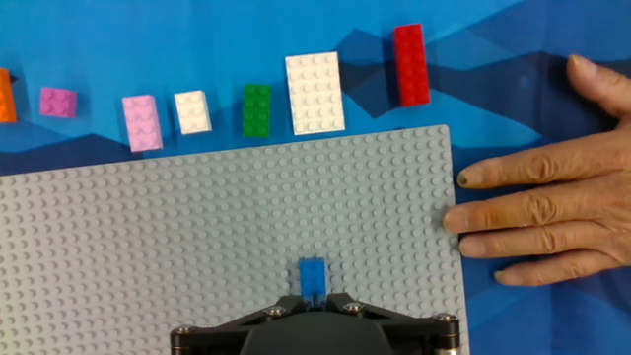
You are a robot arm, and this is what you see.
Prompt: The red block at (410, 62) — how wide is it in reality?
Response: 0.7 inches.

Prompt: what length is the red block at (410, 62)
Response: 1.8 inches.

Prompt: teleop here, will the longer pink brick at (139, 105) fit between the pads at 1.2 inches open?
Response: Yes.

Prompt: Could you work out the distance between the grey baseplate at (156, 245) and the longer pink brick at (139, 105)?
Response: 3.5 inches.

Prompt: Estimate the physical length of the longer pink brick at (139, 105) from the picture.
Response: 1.3 inches.

